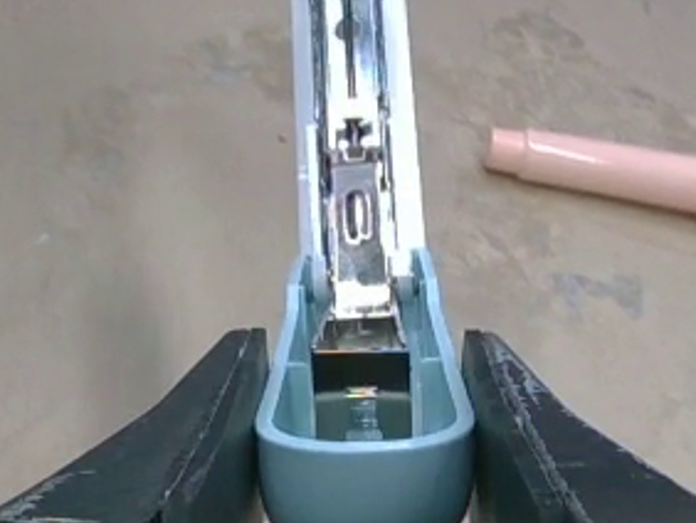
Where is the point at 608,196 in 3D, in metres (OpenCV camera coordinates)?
(0.162, -0.041, 0.598)

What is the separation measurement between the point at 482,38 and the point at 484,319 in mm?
268

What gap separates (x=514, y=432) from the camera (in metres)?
0.10

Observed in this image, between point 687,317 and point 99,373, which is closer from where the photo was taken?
point 99,373

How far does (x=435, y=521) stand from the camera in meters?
0.08

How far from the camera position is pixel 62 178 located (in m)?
0.52

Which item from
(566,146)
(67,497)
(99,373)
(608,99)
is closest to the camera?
(67,497)

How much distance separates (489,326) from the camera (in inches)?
20.00

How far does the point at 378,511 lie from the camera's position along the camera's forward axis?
0.301 feet

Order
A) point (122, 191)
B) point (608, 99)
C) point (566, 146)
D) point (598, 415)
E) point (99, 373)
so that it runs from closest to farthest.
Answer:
point (99, 373) < point (598, 415) < point (122, 191) < point (566, 146) < point (608, 99)

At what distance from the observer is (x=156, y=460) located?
9.4 cm

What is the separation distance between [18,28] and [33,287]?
21.1cm

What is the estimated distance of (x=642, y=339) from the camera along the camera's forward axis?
0.52m

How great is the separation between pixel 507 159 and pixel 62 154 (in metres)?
0.25

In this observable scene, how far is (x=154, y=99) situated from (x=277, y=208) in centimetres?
11.0

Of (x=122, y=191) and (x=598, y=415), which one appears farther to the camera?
(x=122, y=191)

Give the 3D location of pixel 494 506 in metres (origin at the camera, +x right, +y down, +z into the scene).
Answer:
(0.012, 0.021, 0.081)

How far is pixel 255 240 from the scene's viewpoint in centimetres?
51.7

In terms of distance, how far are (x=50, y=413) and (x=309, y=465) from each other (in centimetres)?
35.6

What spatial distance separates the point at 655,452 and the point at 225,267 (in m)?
0.23

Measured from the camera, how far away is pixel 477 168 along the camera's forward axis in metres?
0.59

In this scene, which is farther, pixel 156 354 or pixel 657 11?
pixel 657 11

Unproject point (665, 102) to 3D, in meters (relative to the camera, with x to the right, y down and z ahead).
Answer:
(0.228, -0.115, 0.689)
